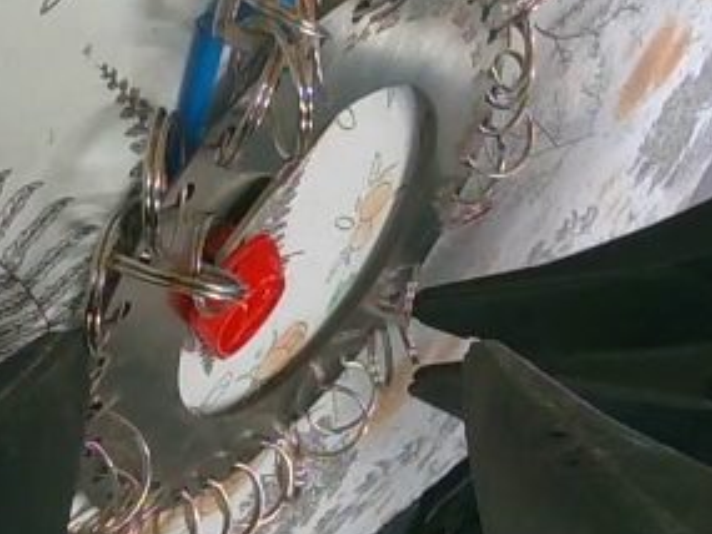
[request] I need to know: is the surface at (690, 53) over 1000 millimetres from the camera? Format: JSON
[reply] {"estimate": false}
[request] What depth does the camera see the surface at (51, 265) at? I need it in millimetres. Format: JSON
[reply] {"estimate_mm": 147}
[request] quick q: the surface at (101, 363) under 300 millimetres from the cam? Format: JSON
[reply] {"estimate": true}
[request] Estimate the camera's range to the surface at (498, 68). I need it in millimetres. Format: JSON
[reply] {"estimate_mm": 250}
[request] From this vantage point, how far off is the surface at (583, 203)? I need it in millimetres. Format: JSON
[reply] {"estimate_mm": 450}
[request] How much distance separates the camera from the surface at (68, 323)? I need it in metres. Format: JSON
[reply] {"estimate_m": 0.157}
